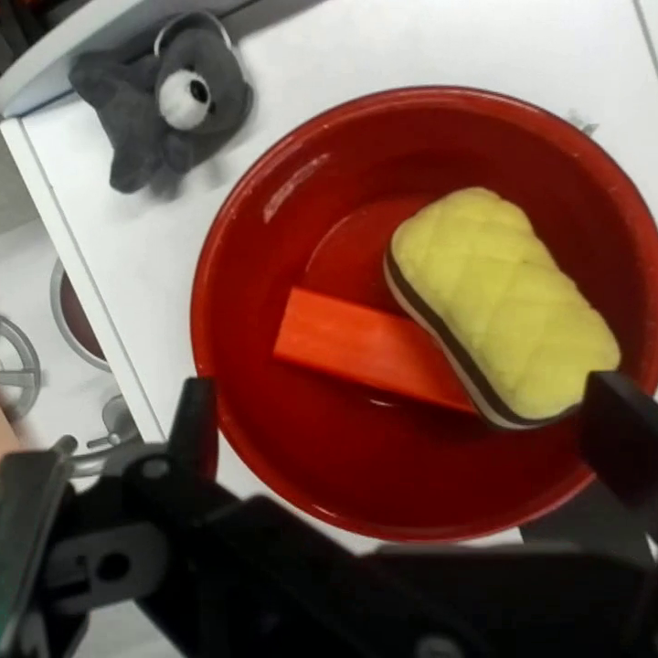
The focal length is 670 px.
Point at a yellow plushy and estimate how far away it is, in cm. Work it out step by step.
Location: (503, 293)
Opposite edges: (425, 206), (571, 407)
Apparent span = √((571 − 425)² + (407 − 206)²) = 248 px
Actual span ≈ 8.4 cm
Depth = focal length × actual span ÷ apparent span = 670 × 8.4 ÷ 248 = 22.7 cm
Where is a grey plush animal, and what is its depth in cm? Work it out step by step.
Location: (177, 100)
Opposite edges: (104, 126), (241, 71)
Apparent span = √((241 − 104)² + (126 − 71)²) = 148 px
Actual span ≈ 5.6 cm
Depth = focal length × actual span ÷ apparent span = 670 × 5.6 ÷ 148 = 25.4 cm
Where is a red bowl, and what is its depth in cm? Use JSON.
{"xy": [428, 498], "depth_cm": 25.2}
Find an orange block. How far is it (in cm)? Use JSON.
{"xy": [365, 346], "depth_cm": 26.3}
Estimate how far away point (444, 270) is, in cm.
22.9
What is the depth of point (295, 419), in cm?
27.0
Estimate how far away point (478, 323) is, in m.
0.223
